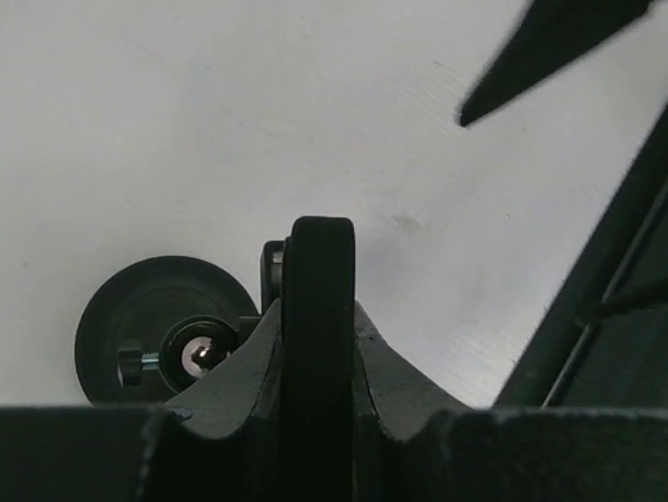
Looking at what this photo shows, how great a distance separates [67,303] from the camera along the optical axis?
13.51 inches

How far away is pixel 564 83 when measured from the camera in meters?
0.43

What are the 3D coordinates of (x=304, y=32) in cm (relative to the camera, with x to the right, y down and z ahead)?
(-2.2, -16.5, 40.9)

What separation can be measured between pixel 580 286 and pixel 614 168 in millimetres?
100

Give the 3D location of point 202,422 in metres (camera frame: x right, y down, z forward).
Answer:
(-0.017, 0.022, 0.070)

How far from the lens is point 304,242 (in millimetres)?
104

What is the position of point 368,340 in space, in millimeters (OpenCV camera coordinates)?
(7, 18, 111)

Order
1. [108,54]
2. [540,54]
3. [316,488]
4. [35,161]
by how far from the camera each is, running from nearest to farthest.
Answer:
[316,488], [540,54], [35,161], [108,54]

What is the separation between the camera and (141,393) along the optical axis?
31.1 centimetres

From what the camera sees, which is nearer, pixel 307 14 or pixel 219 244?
pixel 219 244

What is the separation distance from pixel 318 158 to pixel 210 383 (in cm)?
31.1

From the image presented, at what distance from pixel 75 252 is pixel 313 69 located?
0.21 m

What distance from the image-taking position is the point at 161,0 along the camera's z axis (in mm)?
399

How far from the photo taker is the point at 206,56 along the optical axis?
394 millimetres

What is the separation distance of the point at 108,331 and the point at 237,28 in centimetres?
23.7

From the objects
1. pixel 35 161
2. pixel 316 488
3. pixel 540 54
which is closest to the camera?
pixel 316 488

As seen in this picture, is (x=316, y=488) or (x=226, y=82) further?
(x=226, y=82)

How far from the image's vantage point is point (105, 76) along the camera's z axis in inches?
14.95

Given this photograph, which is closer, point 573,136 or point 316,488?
point 316,488

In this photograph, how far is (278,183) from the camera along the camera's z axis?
0.38 meters

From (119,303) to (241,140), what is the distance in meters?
0.14

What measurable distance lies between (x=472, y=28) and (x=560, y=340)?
9.80 inches

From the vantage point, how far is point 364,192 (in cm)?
38.6
